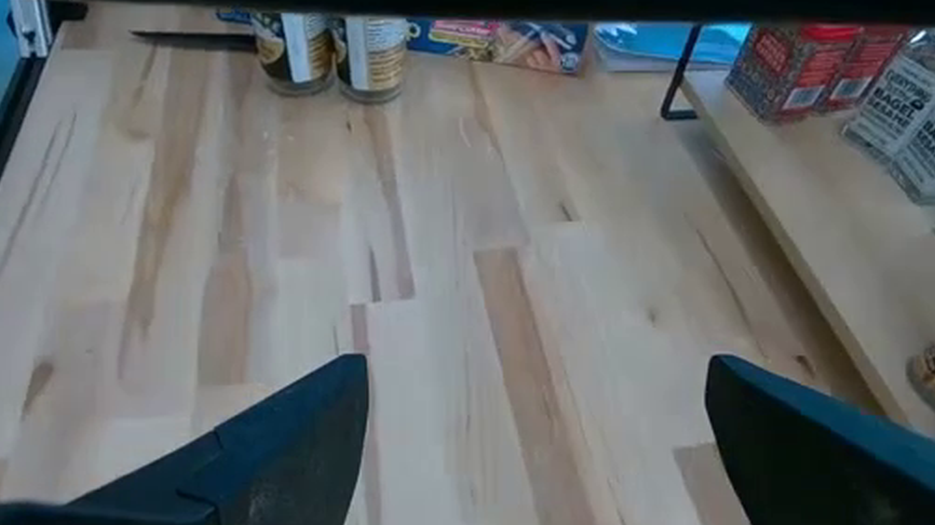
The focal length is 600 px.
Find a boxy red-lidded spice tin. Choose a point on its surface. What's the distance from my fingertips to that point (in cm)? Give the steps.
Where the fingertips would meet: pixel (543, 380), depth ≈ 10.9 cm
Boxy red-lidded spice tin: pixel (790, 60), depth ≈ 44.2 cm
Ahead = object depth − fingertip depth = 44.2 − 10.9 = 33.3 cm
Right of the fingertips ≈ 21.5 cm
Down from the fingertips ≈ -17.9 cm
Distance = √(ahead² + right² + down²) = √(33.3² + 21.5² + (-17.9)²) = 43.5 cm
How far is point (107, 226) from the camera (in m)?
0.404
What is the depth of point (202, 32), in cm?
54.4
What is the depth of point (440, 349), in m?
0.375
